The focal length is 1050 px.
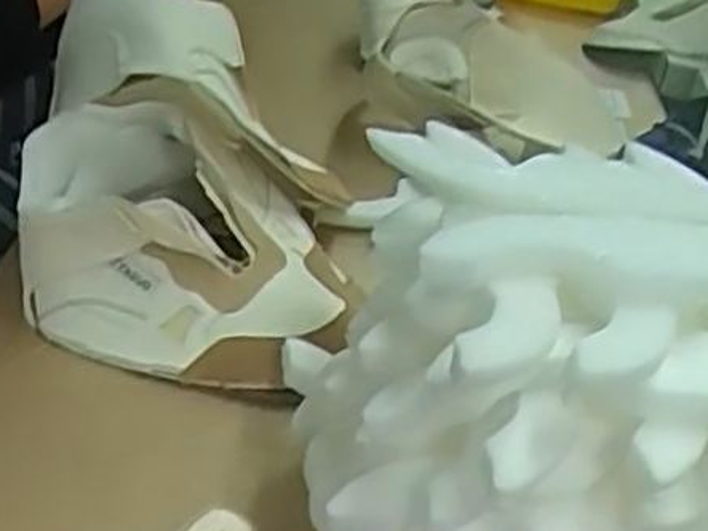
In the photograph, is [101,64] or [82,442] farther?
[101,64]

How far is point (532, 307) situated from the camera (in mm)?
428

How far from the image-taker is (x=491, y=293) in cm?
42.8

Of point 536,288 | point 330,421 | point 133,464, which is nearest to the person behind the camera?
point 536,288

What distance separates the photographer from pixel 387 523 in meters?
0.434

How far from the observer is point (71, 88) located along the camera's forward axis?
0.668 metres

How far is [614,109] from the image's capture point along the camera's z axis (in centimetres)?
101.1

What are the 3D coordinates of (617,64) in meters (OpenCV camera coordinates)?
(0.281, -0.214, 1.119)

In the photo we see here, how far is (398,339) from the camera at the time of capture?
47.0cm

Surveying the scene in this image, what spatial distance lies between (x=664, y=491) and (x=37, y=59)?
66.1 centimetres

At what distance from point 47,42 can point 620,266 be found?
1.898ft

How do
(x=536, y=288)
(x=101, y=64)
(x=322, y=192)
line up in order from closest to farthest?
(x=536, y=288) < (x=101, y=64) < (x=322, y=192)

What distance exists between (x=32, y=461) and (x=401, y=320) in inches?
8.92

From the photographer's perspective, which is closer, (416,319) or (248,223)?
(416,319)

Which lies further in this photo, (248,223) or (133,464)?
(248,223)

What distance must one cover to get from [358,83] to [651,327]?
0.530 meters

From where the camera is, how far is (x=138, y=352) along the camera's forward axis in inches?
24.54

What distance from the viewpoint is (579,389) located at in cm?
40.7

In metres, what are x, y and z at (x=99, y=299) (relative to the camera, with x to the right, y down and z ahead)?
(-0.149, 0.020, 0.625)

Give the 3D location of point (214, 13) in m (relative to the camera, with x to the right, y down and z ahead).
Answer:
(-0.084, -0.153, 0.652)

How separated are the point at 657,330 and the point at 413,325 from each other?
0.341 feet

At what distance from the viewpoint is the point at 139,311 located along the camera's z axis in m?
0.624

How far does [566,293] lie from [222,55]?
323mm
